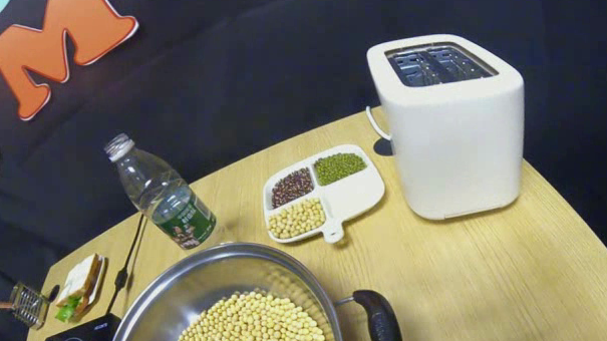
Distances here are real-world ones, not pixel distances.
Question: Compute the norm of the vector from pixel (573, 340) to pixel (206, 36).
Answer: 707 millimeters

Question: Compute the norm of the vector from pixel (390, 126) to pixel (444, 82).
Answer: 69 millimeters

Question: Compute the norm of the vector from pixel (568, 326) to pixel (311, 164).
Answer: 404 millimeters

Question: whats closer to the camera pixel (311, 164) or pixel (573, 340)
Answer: Pixel (573, 340)

